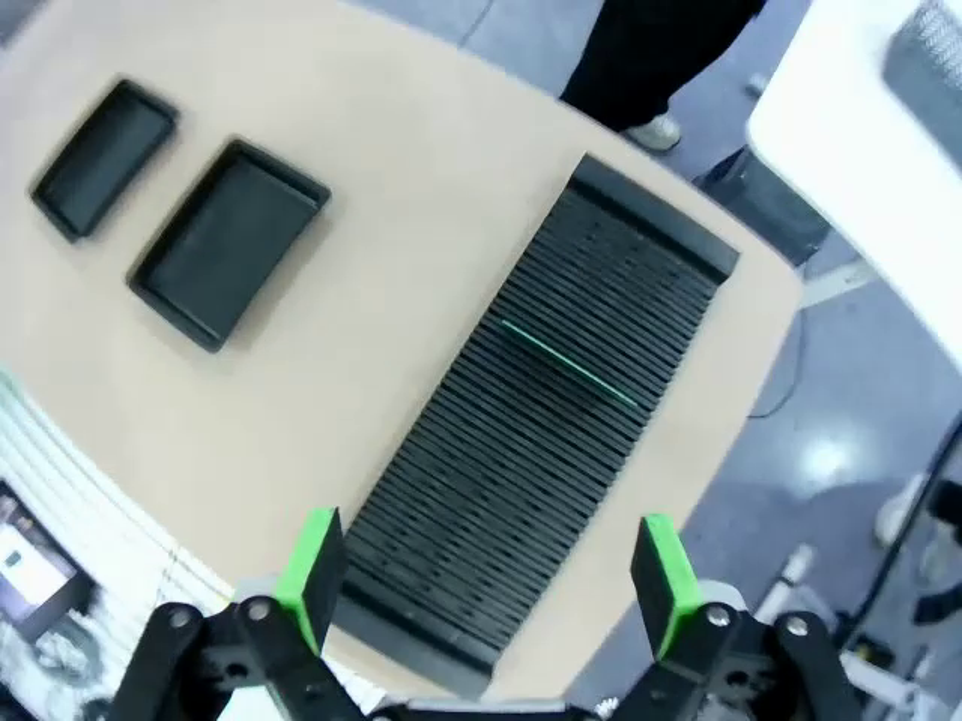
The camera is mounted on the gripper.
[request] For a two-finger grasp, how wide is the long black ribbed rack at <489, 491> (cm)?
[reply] 17.4 cm
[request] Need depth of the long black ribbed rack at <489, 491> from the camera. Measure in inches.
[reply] 18.0 in
